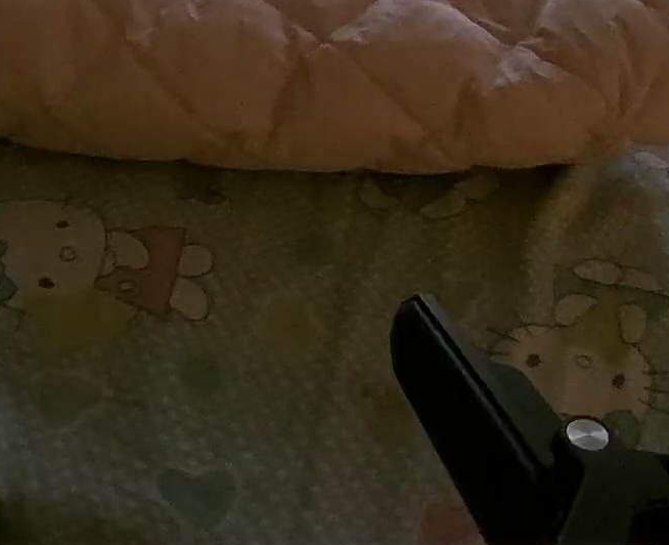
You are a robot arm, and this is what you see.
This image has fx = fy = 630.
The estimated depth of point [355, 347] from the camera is 251 mm.
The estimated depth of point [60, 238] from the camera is 263 mm.
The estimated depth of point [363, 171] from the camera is 316 mm.
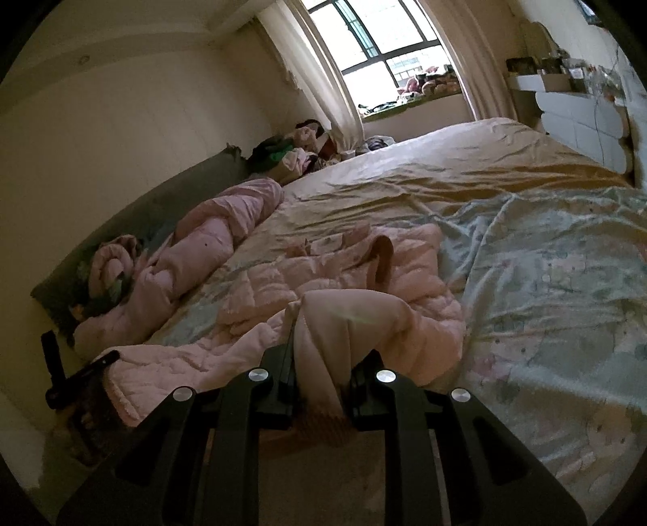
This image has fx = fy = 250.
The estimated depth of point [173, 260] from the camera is 929 mm.
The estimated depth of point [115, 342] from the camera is 714 mm.
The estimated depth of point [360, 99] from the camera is 2702 mm.
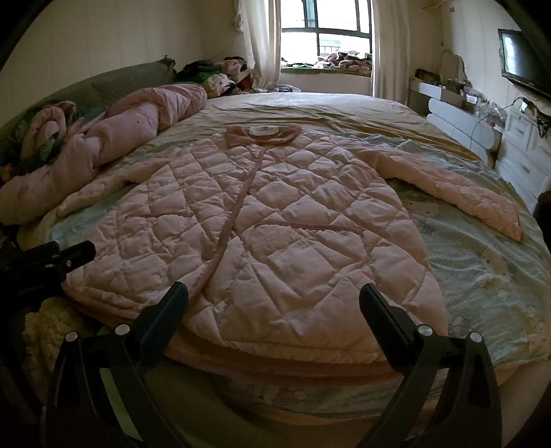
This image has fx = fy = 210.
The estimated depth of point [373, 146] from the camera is 458 mm.
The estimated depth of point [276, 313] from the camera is 178 mm.
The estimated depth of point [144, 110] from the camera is 791 mm.
